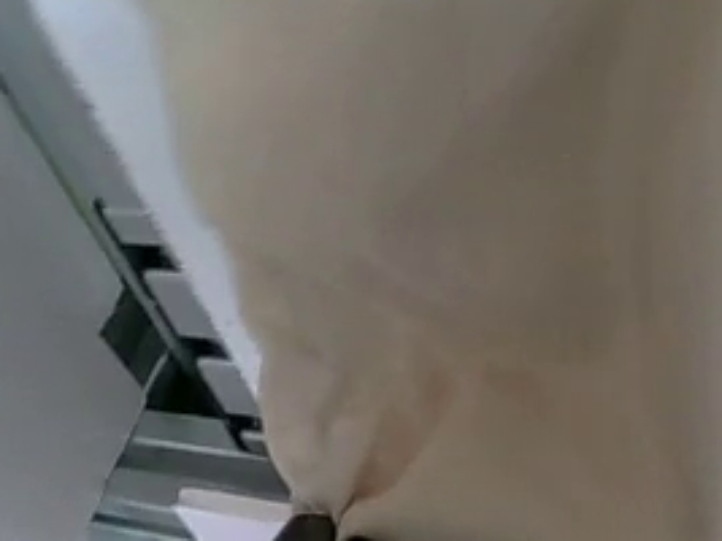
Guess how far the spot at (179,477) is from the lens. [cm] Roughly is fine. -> 27 centimetres.
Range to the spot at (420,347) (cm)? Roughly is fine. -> 16 centimetres.
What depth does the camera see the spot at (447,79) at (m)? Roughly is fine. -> 0.14 metres.
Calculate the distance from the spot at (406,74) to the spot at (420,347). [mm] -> 41 millimetres.
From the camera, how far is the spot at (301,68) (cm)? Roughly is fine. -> 15 centimetres.
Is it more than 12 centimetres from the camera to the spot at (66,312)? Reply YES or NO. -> YES.
